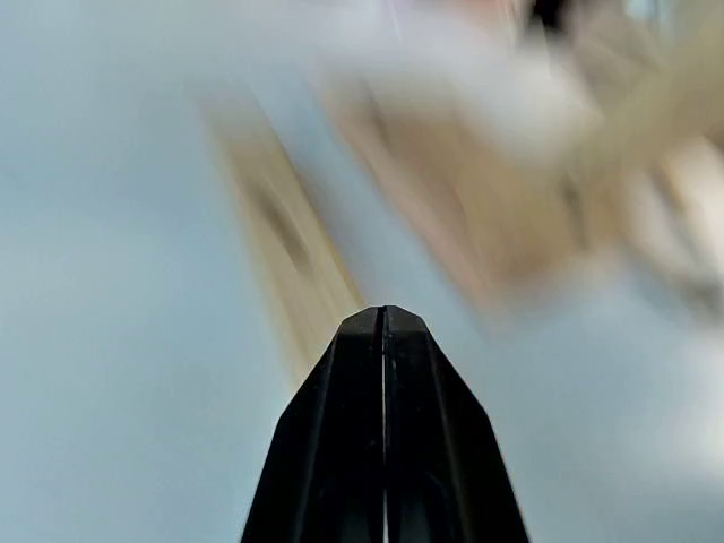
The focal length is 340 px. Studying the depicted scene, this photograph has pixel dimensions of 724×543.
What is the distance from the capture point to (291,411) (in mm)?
61

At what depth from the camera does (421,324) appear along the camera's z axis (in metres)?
0.083

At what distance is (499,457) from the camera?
5.8 centimetres

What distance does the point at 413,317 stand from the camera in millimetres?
86
